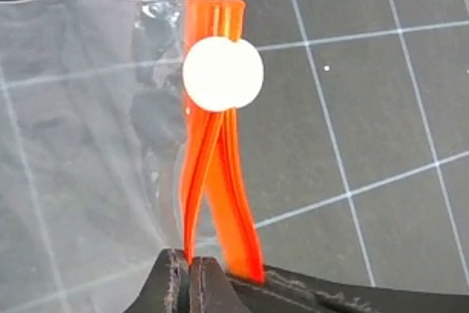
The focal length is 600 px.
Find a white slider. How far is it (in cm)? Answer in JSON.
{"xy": [223, 74], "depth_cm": 12.1}
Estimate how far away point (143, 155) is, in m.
0.335
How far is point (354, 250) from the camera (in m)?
0.411
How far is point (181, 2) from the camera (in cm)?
36.2
